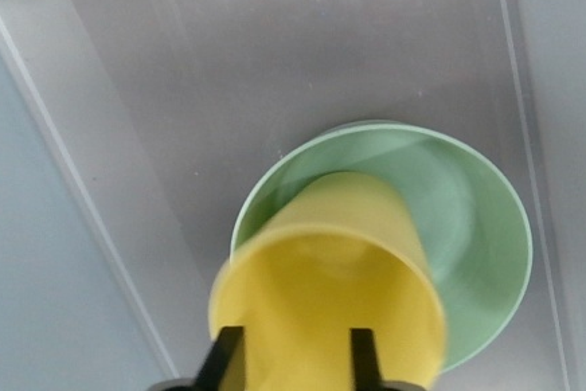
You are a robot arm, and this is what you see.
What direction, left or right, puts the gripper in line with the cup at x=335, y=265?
Relative to the end effector, the cup at x=335, y=265 falls on the right.

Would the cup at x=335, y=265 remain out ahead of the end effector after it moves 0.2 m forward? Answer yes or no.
No.

